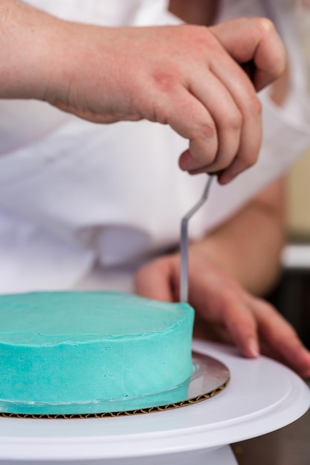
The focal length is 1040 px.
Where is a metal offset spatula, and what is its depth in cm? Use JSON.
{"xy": [193, 210], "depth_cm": 48.8}
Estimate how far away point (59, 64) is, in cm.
42.5
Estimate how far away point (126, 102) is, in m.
0.42
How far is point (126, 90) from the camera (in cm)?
42.1
